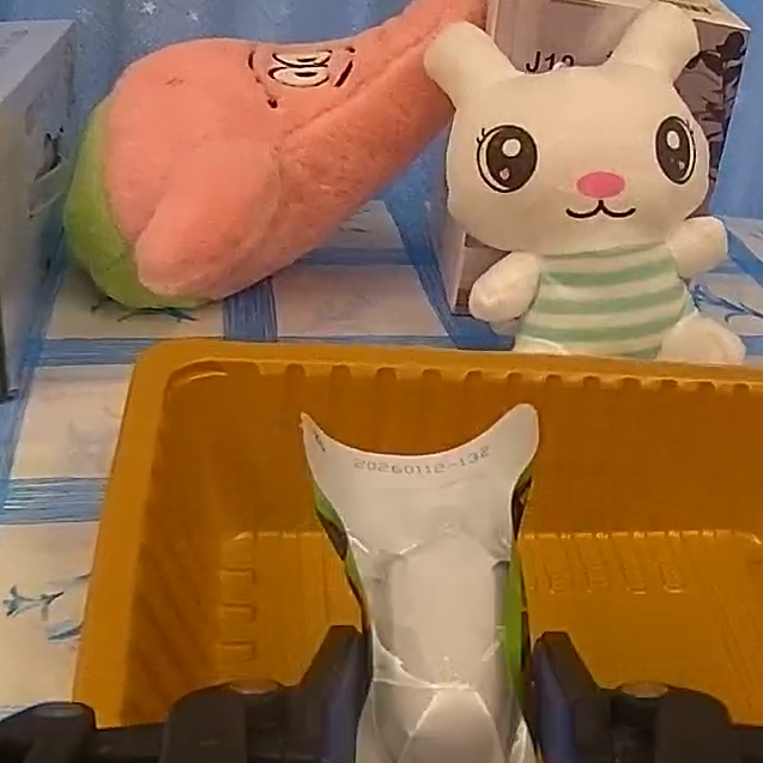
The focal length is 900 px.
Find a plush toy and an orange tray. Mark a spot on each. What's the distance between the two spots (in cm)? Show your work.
Plush toy: pixel (580, 170), depth: about 37.4 cm
Orange tray: pixel (666, 543), depth: about 35.6 cm
Difference in the image plane: about 16.2 cm
Depth difference = 37.4 - 35.6 = 1.8 cm
Straight-line distance = sqrt(difference in the image plane^2 + depth difference^2) = sqrt(16.2^2 + 1.8^2) = 16.3 cm
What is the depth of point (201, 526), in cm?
29.5
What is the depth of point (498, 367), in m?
0.317
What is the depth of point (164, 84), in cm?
41.9
